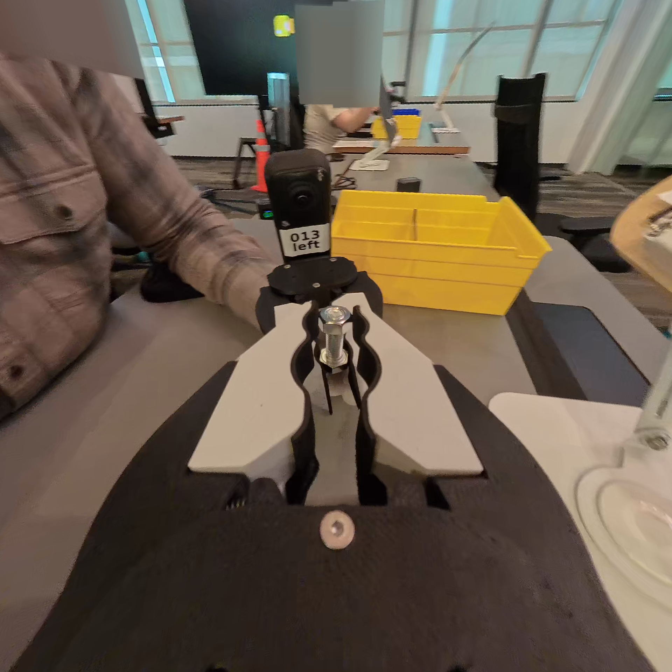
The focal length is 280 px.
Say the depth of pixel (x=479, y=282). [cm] 35.9 cm.
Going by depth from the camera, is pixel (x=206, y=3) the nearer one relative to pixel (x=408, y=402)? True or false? False.
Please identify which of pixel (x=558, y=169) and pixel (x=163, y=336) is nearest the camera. Pixel (x=163, y=336).
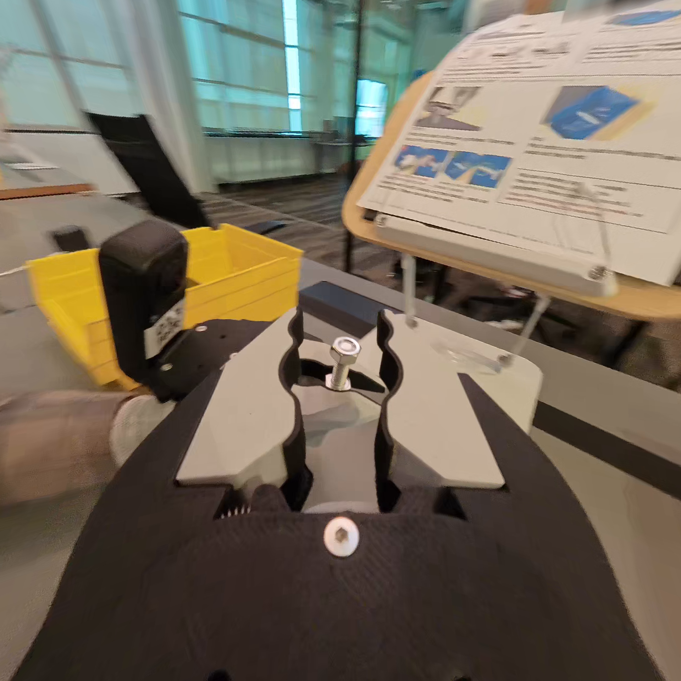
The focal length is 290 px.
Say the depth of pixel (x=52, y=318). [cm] 35.5 cm.
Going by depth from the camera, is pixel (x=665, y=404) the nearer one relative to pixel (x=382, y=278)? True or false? True.
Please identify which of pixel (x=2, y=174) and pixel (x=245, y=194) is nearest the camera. Pixel (x=2, y=174).
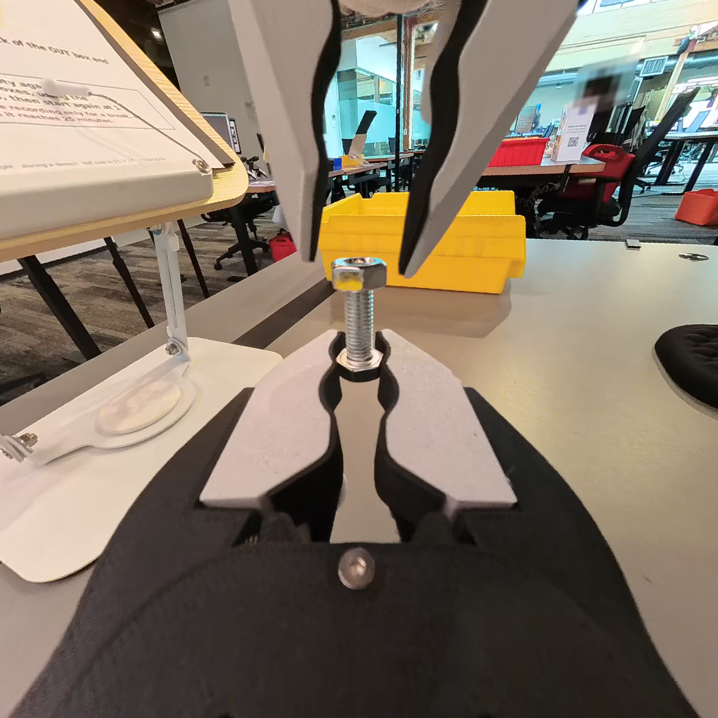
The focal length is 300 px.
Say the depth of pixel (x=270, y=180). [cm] 242.7 cm.
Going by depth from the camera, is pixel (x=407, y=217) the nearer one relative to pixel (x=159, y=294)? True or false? True.
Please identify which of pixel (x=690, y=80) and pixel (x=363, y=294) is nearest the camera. Pixel (x=363, y=294).
